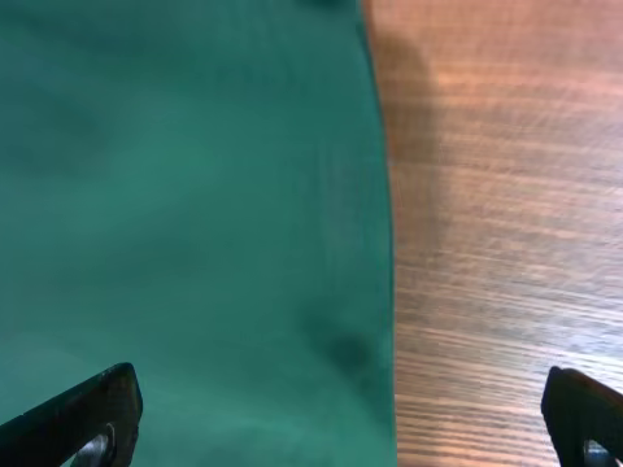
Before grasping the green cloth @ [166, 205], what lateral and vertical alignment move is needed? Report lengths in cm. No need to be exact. Left by 7 cm; up by 1 cm.
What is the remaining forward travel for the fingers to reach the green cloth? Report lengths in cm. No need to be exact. 8 cm.
